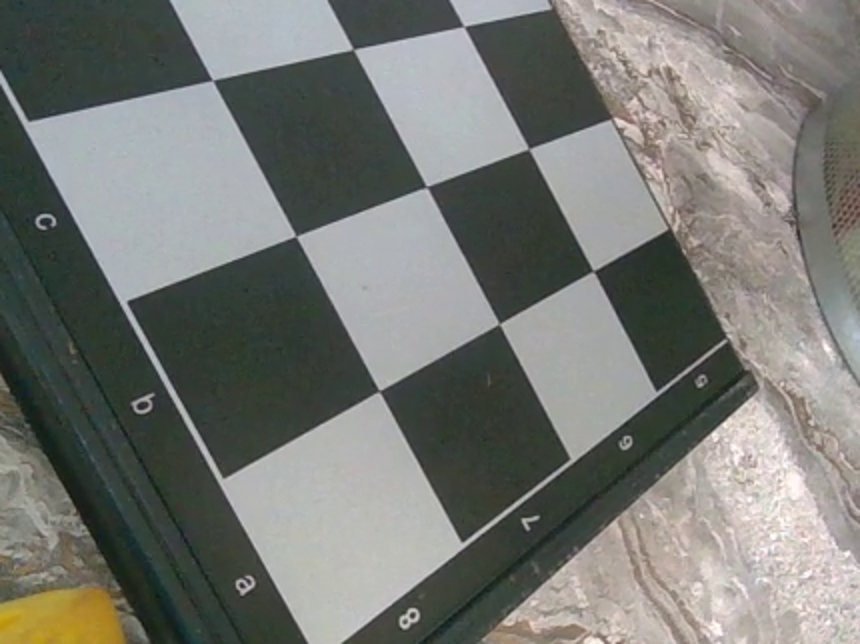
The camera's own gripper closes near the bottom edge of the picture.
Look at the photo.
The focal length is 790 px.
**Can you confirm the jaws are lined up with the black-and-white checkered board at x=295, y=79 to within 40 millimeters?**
nope

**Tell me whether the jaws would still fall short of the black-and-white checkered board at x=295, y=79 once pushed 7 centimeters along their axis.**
yep

